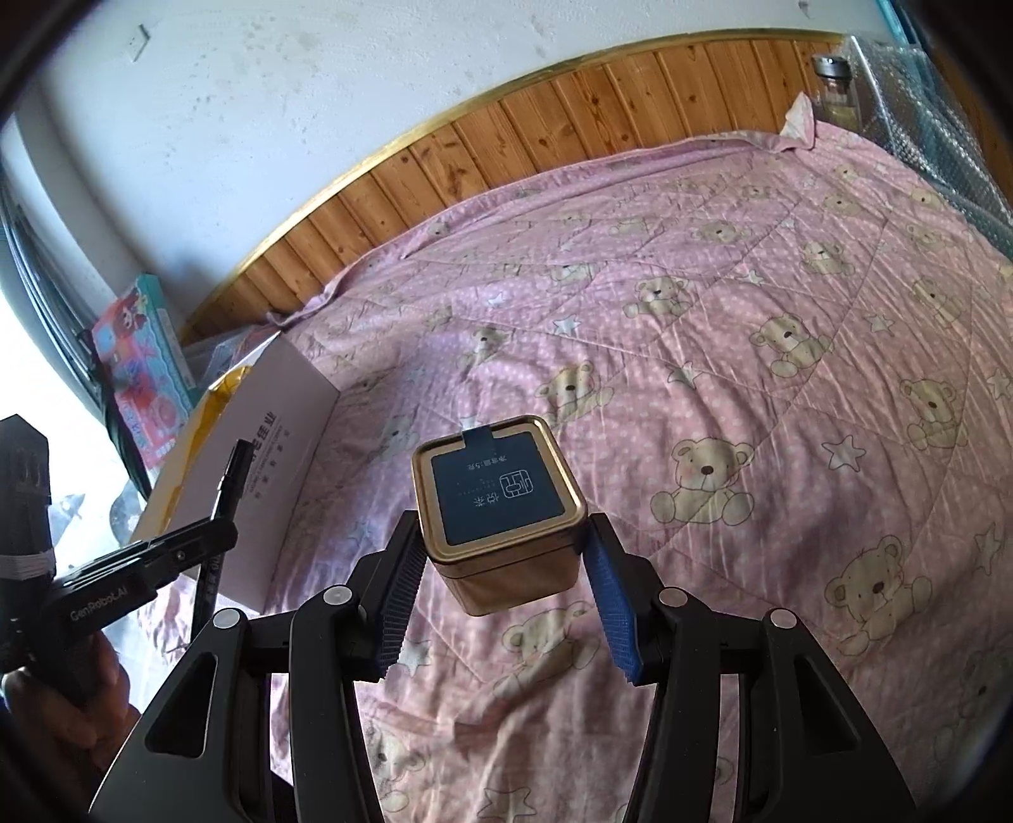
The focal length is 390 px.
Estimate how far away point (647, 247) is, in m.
0.373
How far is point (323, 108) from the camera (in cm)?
49.1
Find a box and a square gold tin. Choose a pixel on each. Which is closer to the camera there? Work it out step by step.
Box: at (272, 401), depth ≈ 37.3 cm
Square gold tin: at (494, 573), depth ≈ 10.8 cm
Comparison: 10.8 < 37.3
Closer to the camera: square gold tin
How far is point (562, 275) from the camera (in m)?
0.400
